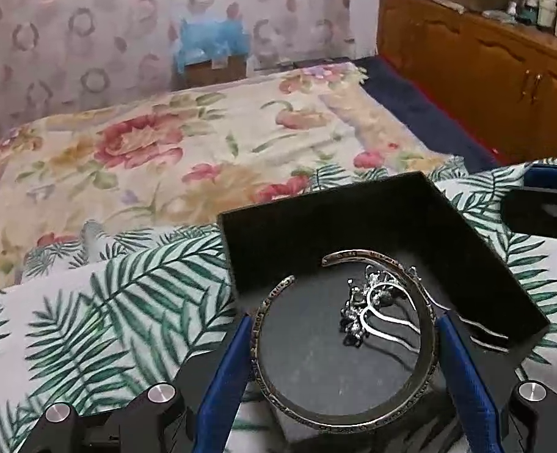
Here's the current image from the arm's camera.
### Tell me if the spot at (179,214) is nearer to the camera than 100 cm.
yes

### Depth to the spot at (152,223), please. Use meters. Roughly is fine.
Estimated at 0.71 m.

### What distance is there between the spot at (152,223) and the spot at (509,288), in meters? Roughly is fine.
Roughly 0.66 m.

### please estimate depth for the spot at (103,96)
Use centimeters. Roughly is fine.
The spot at (103,96) sits about 176 cm away.

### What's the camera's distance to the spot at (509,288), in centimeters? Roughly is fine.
The camera is 16 cm from the spot at (509,288).

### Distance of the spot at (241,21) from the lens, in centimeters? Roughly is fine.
Looks like 176 cm.

